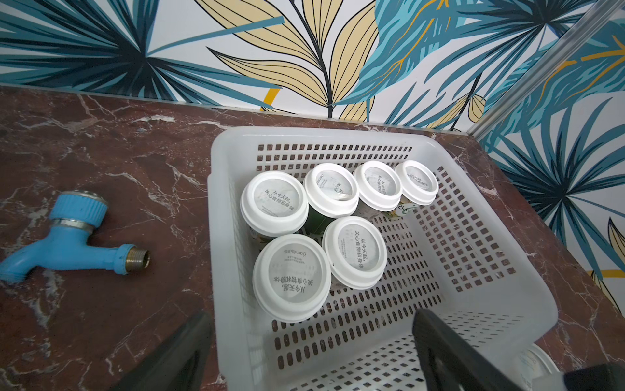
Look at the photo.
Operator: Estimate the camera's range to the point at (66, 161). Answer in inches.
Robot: 10.5 in
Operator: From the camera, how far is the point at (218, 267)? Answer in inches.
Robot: 6.2 in
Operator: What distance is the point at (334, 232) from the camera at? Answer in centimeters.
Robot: 22.4 cm
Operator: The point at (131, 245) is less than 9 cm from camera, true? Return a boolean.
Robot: False
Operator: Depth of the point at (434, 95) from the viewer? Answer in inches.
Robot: 22.5 in
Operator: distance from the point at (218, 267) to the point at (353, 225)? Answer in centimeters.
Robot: 14.4 cm
